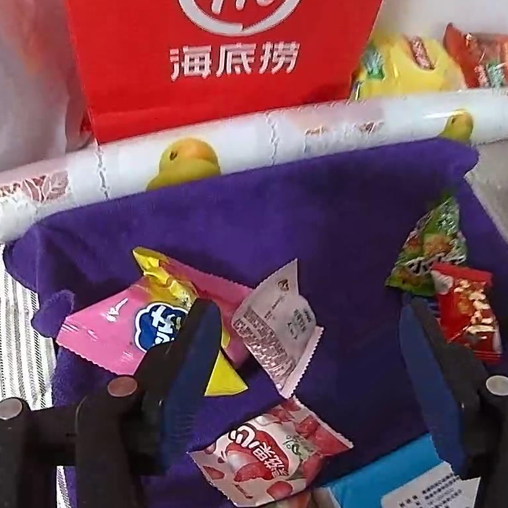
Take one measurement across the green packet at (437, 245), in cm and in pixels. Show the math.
True size ≈ 6.7 cm
Edge pixels: (406, 291), (459, 215)
Size in the image = √((459 - 406)² + (291 - 215)²) = 93 px
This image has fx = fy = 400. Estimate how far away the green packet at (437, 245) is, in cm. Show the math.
Depth = focal length · true size / size in the image = 400 · 6.7 / 93 = 28.8 cm
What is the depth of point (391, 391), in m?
0.246
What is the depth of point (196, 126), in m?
0.270
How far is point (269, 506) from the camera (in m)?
0.160
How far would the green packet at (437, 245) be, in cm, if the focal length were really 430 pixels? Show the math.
Depth = focal length · true size / size in the image = 430 · 6.7 / 93 = 31.0 cm
